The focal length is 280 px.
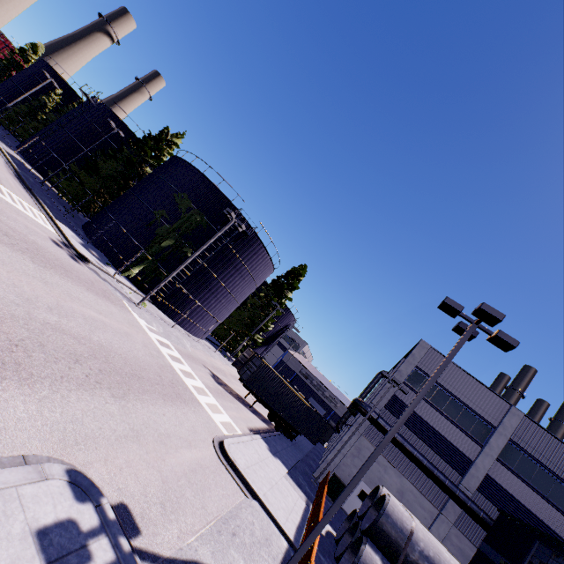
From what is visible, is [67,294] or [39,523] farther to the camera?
[67,294]

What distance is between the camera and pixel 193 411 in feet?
44.9

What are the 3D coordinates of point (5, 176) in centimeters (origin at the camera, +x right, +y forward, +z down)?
(-2037, 2080, -777)

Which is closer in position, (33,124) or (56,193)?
(56,193)

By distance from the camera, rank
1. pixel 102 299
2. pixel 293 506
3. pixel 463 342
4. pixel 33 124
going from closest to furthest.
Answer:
pixel 463 342 < pixel 293 506 < pixel 102 299 < pixel 33 124

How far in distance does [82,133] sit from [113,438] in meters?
42.9

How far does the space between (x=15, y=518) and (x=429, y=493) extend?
2609 centimetres

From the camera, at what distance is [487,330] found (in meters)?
9.38

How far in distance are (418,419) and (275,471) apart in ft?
46.7

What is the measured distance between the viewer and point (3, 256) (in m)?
10.7

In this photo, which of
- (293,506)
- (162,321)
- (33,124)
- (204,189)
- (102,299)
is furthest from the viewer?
(33,124)

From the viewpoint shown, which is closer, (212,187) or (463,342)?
(463,342)

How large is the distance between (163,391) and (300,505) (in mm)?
9080

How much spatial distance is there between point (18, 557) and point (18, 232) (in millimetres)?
15314

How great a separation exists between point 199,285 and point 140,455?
69.7ft

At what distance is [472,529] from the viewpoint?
20.0m

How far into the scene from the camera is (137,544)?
5637 mm

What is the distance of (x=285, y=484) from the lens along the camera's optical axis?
15.1 metres

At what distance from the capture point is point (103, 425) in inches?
301

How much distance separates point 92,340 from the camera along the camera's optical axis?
36.2ft

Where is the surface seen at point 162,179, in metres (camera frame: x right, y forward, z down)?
(-12.15, 28.70, -10.45)

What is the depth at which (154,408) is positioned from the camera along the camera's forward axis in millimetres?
10734

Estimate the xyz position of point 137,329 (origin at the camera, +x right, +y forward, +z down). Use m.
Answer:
(-8.70, 17.03, 2.85)
